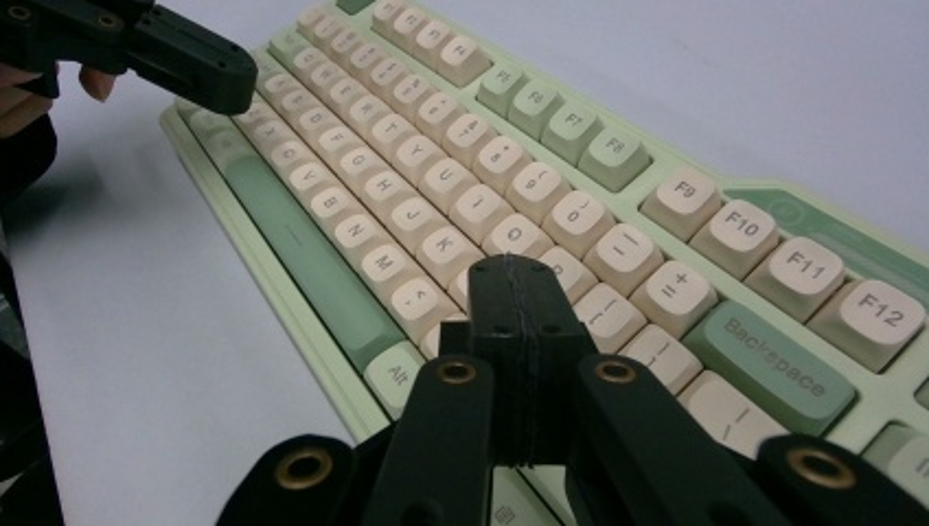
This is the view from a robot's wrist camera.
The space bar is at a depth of 15.0 centimetres.
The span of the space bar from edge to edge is 1.7 centimetres.
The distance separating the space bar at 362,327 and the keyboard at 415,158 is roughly 7.0 centimetres.
